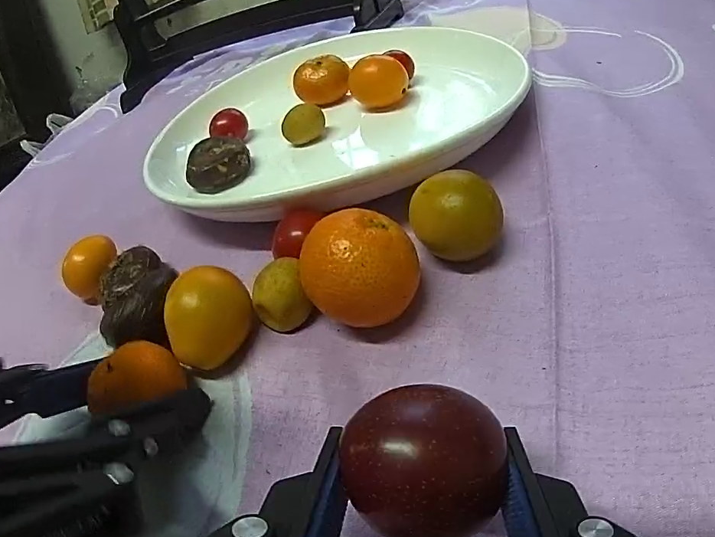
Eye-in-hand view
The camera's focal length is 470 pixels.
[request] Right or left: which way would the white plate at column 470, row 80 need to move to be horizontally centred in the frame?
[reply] Left
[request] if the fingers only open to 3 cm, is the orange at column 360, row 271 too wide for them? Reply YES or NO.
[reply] YES
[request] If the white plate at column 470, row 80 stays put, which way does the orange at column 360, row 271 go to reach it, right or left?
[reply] Right
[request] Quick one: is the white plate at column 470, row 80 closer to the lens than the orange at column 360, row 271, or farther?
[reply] Farther
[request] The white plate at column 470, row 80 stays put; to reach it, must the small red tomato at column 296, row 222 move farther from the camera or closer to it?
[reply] Farther
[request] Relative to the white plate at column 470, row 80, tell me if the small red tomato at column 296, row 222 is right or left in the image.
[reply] Left
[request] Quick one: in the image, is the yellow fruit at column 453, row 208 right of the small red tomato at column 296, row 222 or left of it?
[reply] Right
